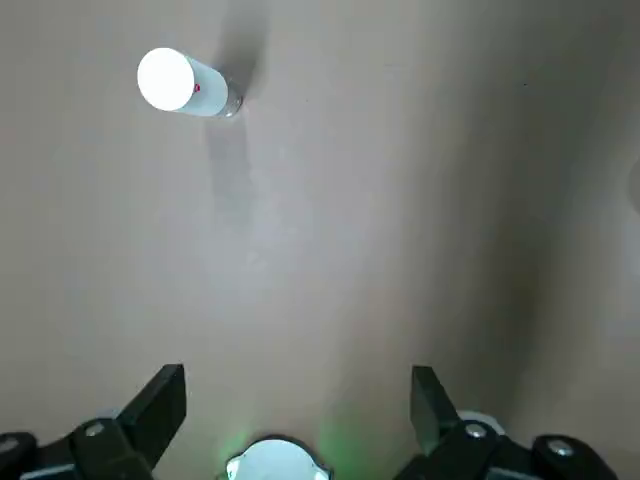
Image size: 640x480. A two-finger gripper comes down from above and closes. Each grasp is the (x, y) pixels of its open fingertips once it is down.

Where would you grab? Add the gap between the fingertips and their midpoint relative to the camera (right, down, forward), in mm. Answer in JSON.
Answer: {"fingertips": [[171, 120], [187, 45]], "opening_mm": 79, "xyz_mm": [-154, -175, 416]}

